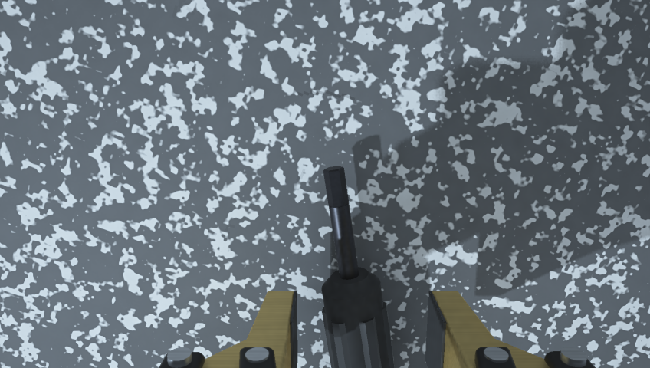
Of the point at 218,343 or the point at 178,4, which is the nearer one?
the point at 178,4

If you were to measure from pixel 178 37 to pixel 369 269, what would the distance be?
84mm

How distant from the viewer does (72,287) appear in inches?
5.65

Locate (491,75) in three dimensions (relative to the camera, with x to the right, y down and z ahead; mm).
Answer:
(45, -29, 128)

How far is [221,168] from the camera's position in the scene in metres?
0.13

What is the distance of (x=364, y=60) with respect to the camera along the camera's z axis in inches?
4.99

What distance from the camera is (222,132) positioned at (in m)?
0.13

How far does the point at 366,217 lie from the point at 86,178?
80mm

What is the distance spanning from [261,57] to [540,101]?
7.6 cm

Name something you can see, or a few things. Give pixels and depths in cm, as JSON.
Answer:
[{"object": "screwdriver", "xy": [352, 294], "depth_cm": 12.6}]

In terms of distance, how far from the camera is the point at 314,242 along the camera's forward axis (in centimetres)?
14.0

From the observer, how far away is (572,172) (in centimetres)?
13.5

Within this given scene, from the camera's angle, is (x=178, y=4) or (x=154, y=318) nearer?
(x=178, y=4)

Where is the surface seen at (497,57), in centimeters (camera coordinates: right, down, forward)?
(4.6, -3.4, 12.7)

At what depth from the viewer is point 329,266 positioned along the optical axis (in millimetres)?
142

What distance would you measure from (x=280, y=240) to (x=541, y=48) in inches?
3.49

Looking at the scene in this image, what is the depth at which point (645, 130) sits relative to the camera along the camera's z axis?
0.13 m
